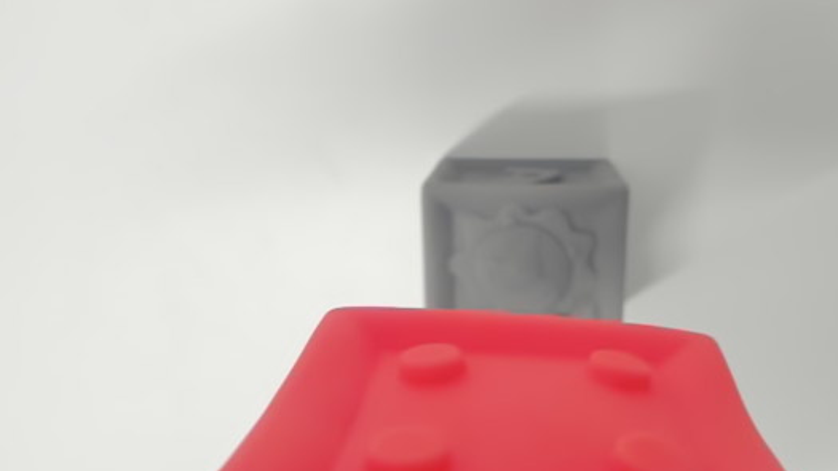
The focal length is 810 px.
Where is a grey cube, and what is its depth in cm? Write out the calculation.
Position in the image: (527, 237)
Edge pixels: (425, 231), (624, 240)
Size in the image = √((624 - 425)² + (240 - 231)²) = 199 px
Physical size ≈ 5.3 cm
Depth = focal length × physical size / size in the image = 810 × 5.3 / 199 = 21.6 cm
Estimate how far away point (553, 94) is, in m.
0.252
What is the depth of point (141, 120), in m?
0.255
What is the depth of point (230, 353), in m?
0.279
